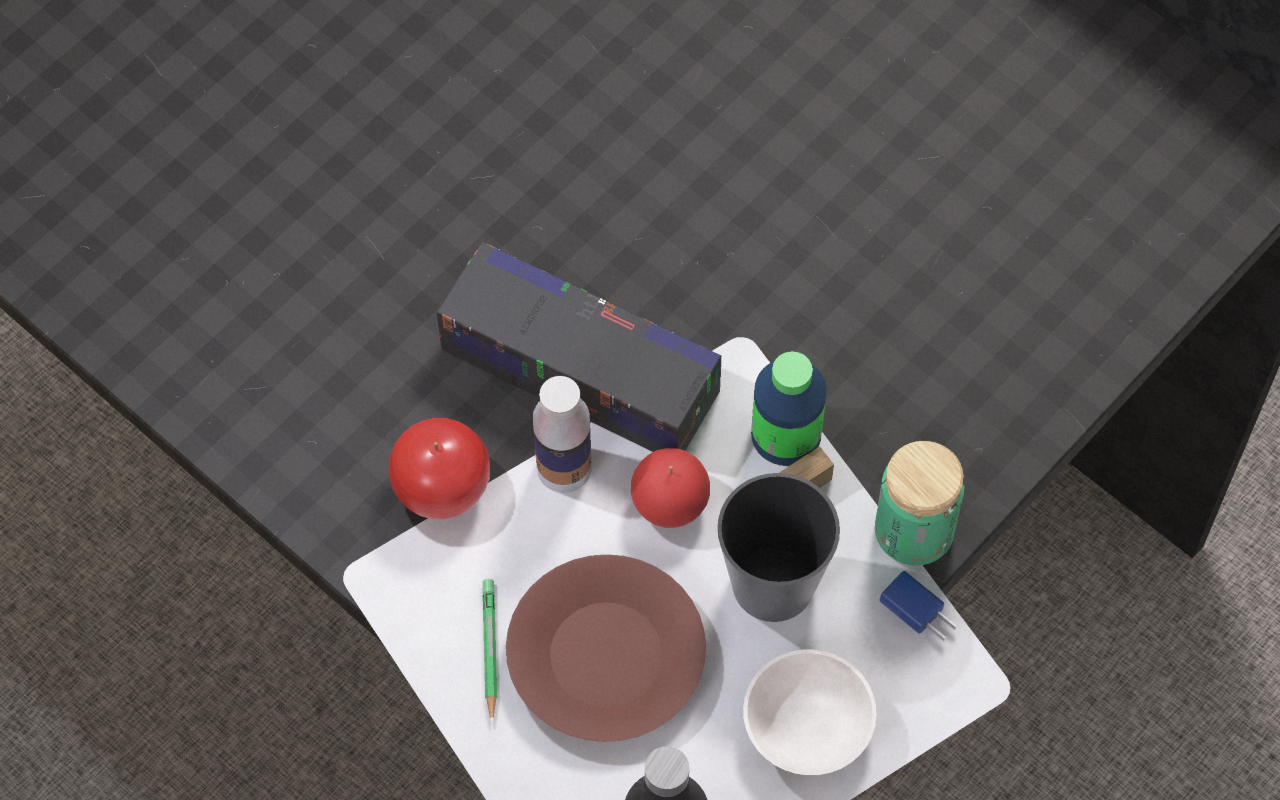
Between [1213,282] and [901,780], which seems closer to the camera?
[1213,282]

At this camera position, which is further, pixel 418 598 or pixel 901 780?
pixel 901 780

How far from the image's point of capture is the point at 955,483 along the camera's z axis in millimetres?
2240

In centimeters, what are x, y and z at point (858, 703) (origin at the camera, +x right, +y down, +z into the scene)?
(16.4, 22.7, 226.3)

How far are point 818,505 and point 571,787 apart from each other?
27.9 cm

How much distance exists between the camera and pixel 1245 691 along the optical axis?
3184mm

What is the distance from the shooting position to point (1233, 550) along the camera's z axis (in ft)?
10.676

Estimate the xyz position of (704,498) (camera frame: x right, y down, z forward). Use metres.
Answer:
(0.049, 0.075, 2.311)

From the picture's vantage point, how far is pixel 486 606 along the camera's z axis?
2.304 m

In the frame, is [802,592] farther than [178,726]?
No

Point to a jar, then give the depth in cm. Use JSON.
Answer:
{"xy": [919, 503], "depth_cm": 223.3}

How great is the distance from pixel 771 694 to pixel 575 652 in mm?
152

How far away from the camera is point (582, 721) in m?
2.259

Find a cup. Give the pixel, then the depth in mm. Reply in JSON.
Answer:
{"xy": [777, 543], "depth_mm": 2325}

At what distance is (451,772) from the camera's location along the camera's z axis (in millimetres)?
3147

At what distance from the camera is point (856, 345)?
94.93 inches

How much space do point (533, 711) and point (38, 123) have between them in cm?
67.1

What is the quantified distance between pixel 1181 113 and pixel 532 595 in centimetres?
68.9

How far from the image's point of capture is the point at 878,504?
7.535 feet
